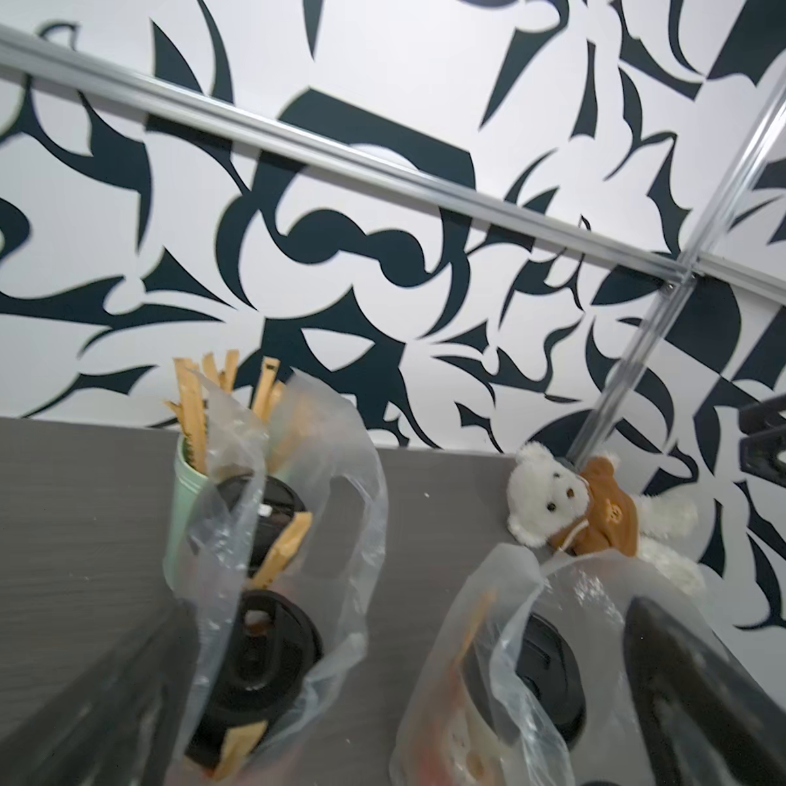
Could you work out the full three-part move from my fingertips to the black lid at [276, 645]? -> Looks like 64 mm to the left, 132 mm down and 84 mm forward.
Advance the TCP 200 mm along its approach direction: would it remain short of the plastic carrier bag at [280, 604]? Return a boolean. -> false
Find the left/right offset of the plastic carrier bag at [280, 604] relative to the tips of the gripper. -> From here, 67 mm to the left.
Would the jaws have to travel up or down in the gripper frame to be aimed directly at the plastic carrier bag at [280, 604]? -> For pointing at the plastic carrier bag at [280, 604], the required vertical shift in the gripper frame is down.
